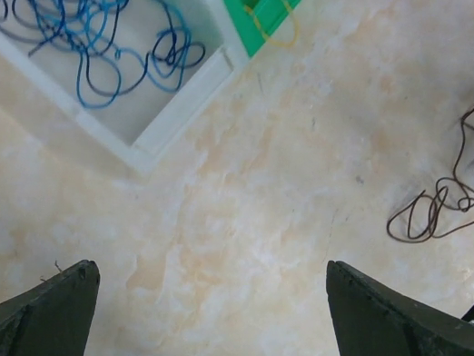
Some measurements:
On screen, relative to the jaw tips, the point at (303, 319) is lower.
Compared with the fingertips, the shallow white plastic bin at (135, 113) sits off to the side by 6 cm to the left.
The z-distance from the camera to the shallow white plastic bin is 32 cm.
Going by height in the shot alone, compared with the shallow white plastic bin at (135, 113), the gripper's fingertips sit lower.
